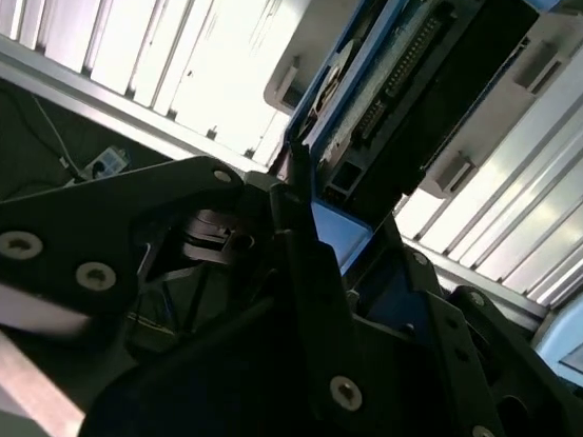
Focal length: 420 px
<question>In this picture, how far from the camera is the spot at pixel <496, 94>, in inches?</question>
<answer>14.1 inches</answer>
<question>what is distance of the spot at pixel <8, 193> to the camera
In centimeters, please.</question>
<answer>138.1 centimeters</answer>
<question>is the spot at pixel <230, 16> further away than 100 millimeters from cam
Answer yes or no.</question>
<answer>Yes</answer>
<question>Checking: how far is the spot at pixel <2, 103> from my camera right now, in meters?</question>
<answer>1.234 meters</answer>
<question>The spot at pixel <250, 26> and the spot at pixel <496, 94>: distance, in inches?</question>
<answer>8.6 inches</answer>
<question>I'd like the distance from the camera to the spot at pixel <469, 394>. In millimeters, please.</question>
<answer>75 millimeters</answer>
